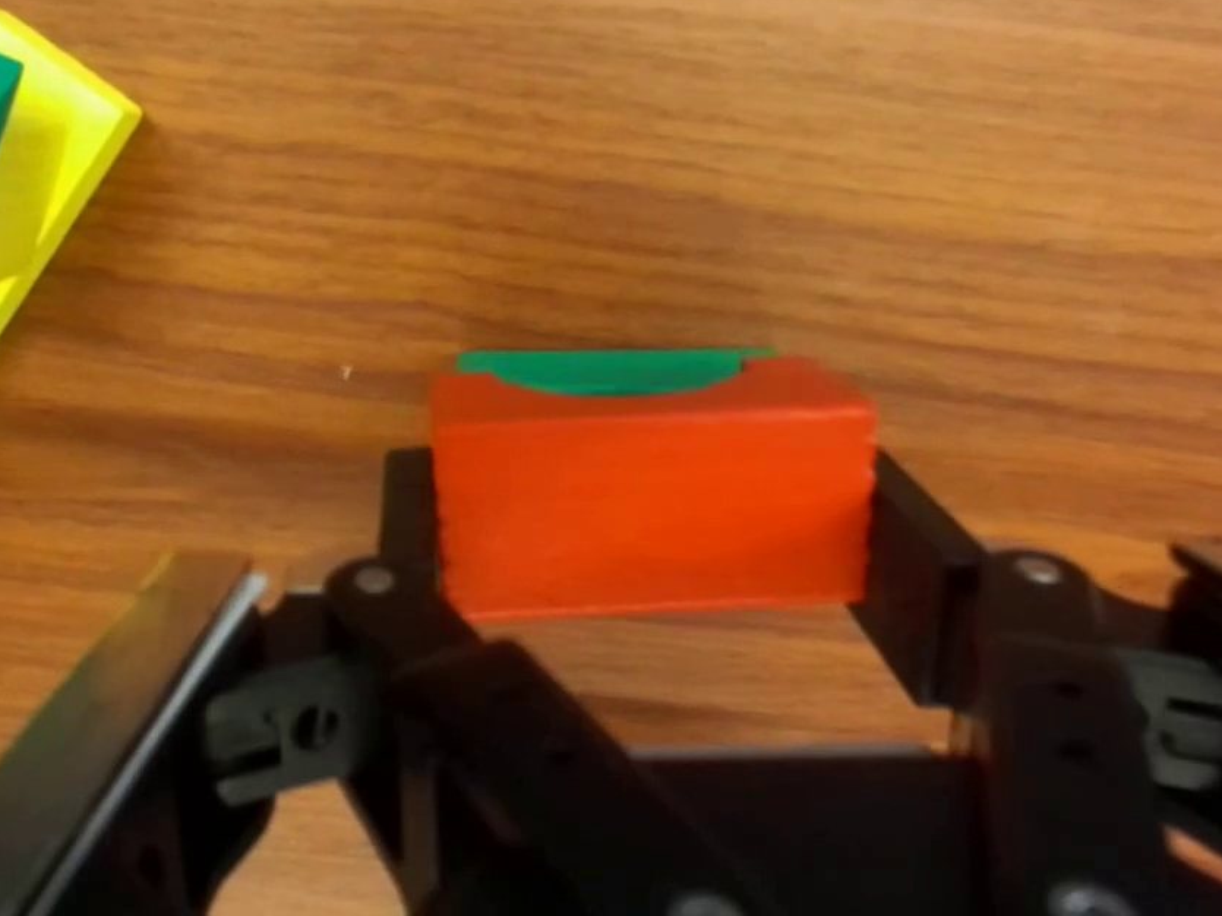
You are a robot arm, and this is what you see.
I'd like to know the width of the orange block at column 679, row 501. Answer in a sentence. That'd be about 30 millimeters.
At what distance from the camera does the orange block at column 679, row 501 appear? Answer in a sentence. That's 148 millimeters.
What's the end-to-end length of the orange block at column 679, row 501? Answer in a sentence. It comes to about 60 millimeters.
